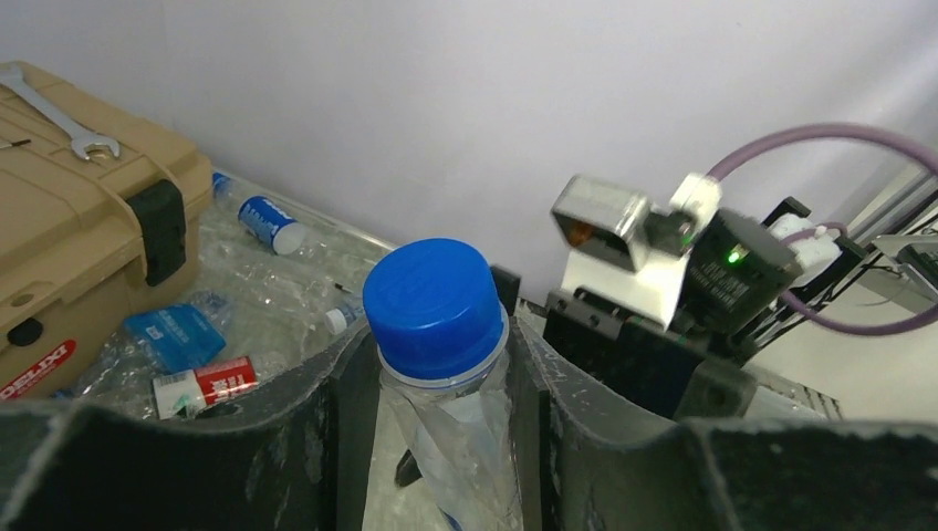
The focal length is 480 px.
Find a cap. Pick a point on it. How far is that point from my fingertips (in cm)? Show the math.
Where the fingertips would meet: pixel (448, 324), depth ≈ 14.9 cm
Cap: pixel (435, 312), depth ≈ 10.5 cm
Ahead = object depth − fingertip depth = 10.5 − 14.9 = -4.4 cm
Right of the fingertips ≈ -0.1 cm
Down from the fingertips ≈ -0.8 cm
Total distance = √(ahead² + right² + down²) = √((-4.4)² + (-0.1)² + (-0.8)²) = 4.5 cm
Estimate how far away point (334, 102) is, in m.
0.70
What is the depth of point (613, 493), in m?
0.05
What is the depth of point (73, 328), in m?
0.44
